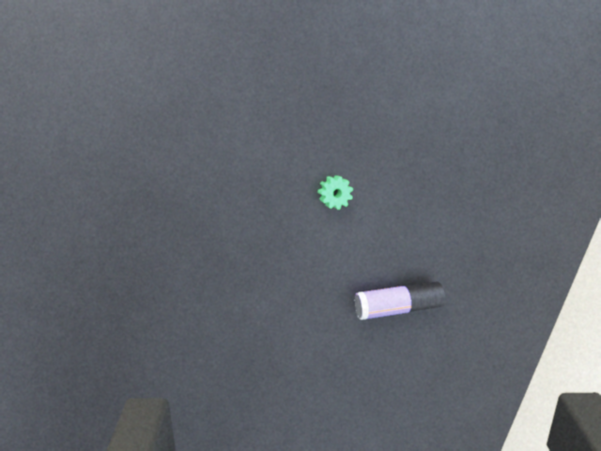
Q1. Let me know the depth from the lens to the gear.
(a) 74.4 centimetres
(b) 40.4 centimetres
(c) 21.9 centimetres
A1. (b)

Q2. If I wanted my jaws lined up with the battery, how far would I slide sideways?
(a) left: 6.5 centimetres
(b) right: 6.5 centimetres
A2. (b)

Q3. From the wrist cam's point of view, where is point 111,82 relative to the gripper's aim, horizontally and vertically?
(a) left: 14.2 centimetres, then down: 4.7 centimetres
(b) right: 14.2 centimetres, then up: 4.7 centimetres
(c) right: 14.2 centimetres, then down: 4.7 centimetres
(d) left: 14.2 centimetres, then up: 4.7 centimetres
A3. (d)

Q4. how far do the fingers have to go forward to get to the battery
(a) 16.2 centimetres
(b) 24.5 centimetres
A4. (b)

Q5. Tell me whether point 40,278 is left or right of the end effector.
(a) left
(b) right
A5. (a)

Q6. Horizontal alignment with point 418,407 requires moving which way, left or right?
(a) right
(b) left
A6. (a)

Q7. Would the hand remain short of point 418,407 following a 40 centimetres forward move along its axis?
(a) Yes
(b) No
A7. (b)

